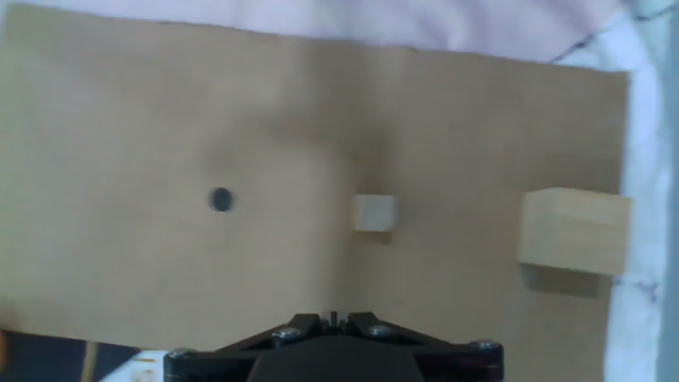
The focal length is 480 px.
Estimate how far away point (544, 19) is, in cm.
44.6
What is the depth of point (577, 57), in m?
0.443
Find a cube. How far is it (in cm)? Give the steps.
Pixel: (373, 212)
Edges: (353, 213), (397, 213)
Apparent size = 397 - 353 = 44 px
Real size: about 3.7 cm
Distance from the camera = focal length * real size / apparent size = 480 * 3.7 / 44 = 40.4 cm
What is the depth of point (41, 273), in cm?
41.9
